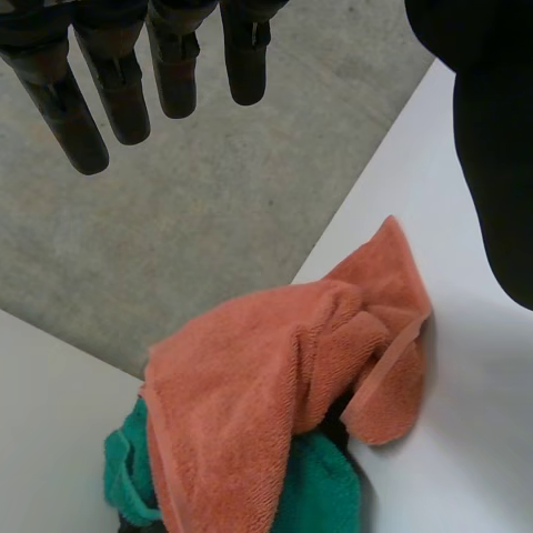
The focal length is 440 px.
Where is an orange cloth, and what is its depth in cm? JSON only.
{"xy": [261, 390], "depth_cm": 30.0}
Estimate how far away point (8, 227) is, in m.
0.648
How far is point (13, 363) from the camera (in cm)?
57.6
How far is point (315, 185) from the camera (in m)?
0.698
